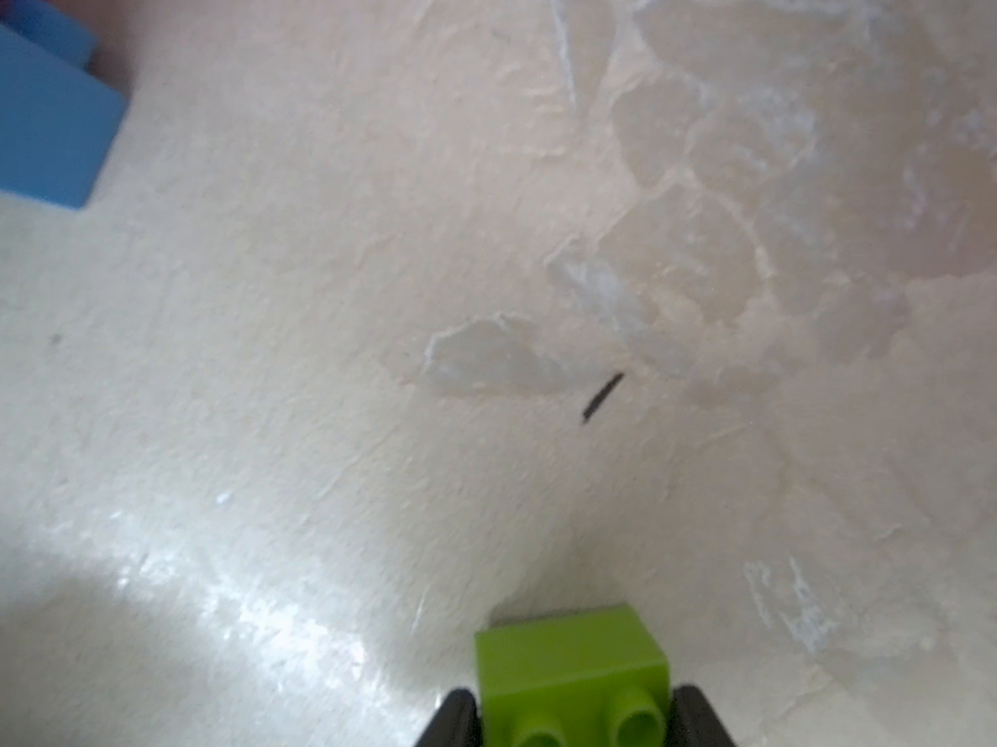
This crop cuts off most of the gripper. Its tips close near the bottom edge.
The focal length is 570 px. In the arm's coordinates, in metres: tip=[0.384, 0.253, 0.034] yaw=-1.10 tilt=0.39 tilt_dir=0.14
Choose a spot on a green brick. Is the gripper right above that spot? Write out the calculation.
Green brick: at (569, 675)
Going straight down, the gripper lands at: (578, 729)
Offset right in the picture ≈ -0.002 m
Offset up in the picture ≈ 0.011 m
Picture right, in the arm's axes = (cos(yaw), sin(yaw)) = (cos(-1.10), sin(-1.10)) = (0.454, -0.891)
Picture up, in the arm's axes = (-sin(yaw), cos(yaw)) = (0.891, 0.454)
Move = offset right · picture right + offset up · picture up = -0.002 · (0.454, -0.891) + 0.011 · (0.891, 0.454) = (0.009, 0.007) m
New position = tip + move = (0.384, 0.253) + (0.009, 0.007) = (0.393, 0.260) m
Distance to move = √(0.009² + 0.007²) = 0.011 m
Lined up (within 0.02 m)? 0.011 < 0.02, so yes
